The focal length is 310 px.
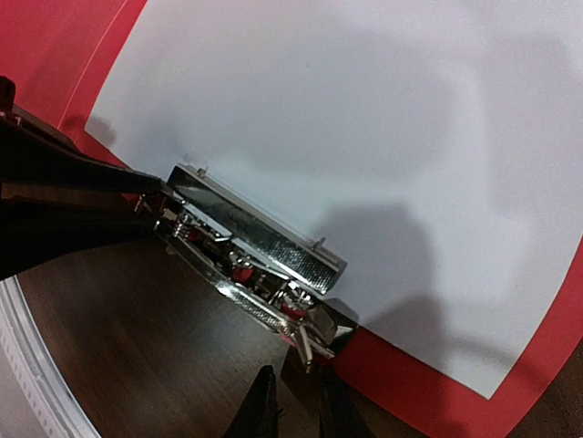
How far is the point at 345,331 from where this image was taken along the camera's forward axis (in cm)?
8.9

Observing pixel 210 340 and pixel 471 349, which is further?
pixel 210 340

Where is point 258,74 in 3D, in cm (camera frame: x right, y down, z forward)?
(-1.3, -5.2, 10.4)

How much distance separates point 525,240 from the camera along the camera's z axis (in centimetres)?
7.2

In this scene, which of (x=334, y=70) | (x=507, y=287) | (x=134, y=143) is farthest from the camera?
(x=134, y=143)

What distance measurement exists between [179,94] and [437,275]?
116 mm

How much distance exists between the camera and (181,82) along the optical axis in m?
0.116

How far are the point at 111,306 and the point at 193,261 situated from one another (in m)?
0.066

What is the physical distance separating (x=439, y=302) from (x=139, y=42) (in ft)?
0.562

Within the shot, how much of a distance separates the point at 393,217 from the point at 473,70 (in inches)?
2.13

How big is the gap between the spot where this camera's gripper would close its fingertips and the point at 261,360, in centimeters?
1.5

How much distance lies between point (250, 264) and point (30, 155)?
0.247ft

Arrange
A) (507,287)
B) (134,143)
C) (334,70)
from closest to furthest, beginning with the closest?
(507,287) → (334,70) → (134,143)

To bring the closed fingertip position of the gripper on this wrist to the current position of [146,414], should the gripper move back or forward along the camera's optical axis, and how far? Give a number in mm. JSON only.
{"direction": "forward", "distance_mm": 29}

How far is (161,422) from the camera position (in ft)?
0.388

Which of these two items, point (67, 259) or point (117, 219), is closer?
point (117, 219)

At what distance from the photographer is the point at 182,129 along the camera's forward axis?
0.114 meters

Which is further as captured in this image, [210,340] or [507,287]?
[210,340]

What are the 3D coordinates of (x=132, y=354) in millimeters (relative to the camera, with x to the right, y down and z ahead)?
(-75, 64, 123)

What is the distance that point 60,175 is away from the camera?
0.244ft

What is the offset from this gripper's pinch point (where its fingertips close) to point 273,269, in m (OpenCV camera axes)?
(-0.007, -0.037, 0.002)

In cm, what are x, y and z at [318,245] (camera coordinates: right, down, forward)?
(0.8, 0.8, 9.3)

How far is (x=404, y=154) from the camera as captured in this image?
8.5 centimetres

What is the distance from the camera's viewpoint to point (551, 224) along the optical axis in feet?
0.228

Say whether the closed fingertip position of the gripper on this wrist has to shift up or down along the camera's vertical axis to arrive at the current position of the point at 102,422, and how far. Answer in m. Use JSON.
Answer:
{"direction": "down", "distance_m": 0.071}

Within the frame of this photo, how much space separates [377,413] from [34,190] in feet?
0.428

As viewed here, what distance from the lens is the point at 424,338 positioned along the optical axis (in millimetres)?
82
